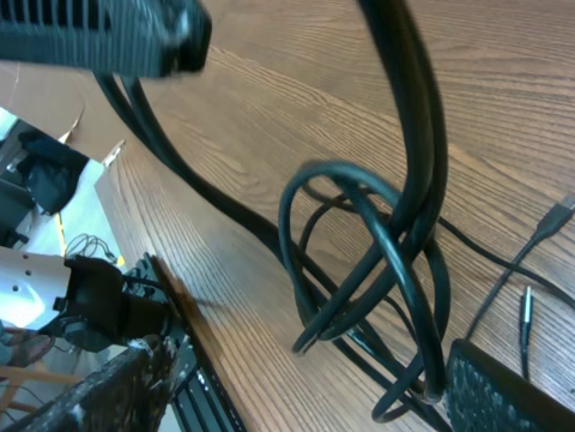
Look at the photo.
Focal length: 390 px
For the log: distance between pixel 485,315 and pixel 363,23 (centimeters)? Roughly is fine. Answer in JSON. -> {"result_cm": 47}
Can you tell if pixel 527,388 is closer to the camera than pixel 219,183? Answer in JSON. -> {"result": true}
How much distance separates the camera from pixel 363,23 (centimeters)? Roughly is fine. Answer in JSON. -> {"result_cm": 58}
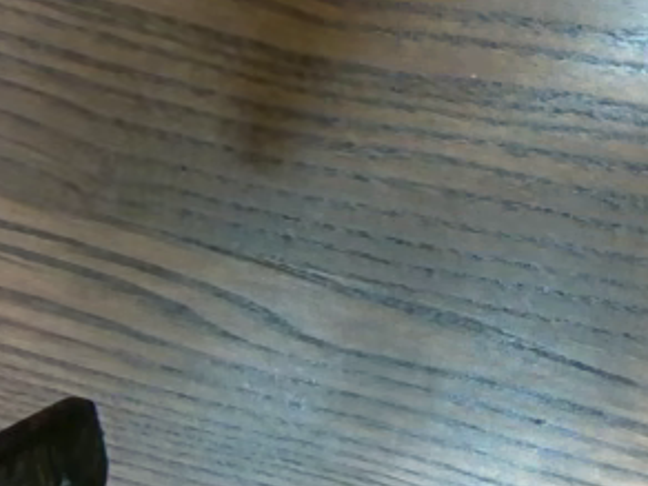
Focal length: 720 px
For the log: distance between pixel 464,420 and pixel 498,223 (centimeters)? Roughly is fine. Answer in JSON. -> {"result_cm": 4}
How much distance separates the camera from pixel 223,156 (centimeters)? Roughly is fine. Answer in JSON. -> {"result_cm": 13}
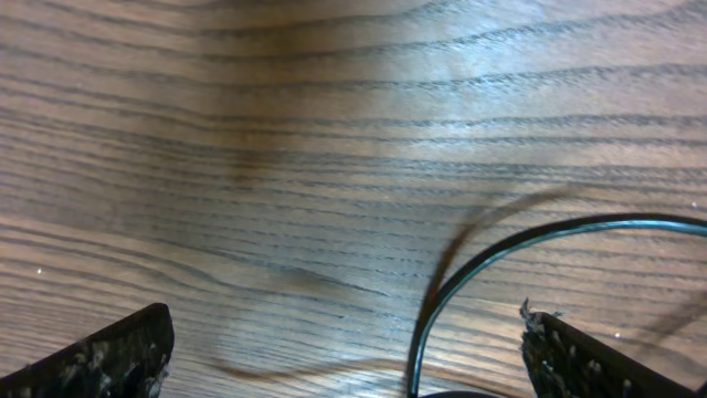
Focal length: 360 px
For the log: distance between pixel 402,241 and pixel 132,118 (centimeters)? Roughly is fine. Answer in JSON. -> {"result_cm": 10}
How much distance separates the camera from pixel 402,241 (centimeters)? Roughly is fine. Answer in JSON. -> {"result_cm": 13}
